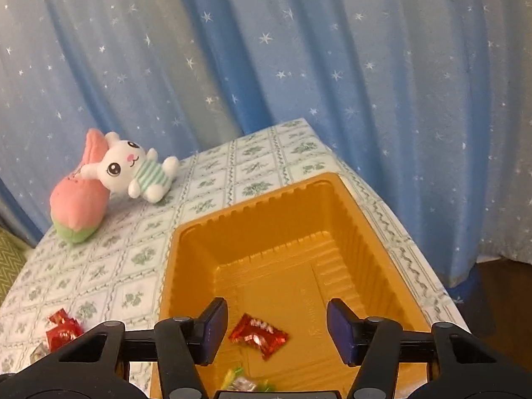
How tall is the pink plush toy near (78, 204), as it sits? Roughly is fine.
Its top is 17 cm up.
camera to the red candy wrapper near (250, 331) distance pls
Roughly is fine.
It's roughly 29 cm from the lens.
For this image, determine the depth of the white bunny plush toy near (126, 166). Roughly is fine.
About 56 cm from the camera.
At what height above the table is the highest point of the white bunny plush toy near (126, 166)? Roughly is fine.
It reaches 13 cm.
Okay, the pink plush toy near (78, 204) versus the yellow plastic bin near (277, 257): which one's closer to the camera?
The closer one is the yellow plastic bin.
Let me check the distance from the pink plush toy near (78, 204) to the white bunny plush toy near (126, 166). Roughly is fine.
I'd say 12 cm.
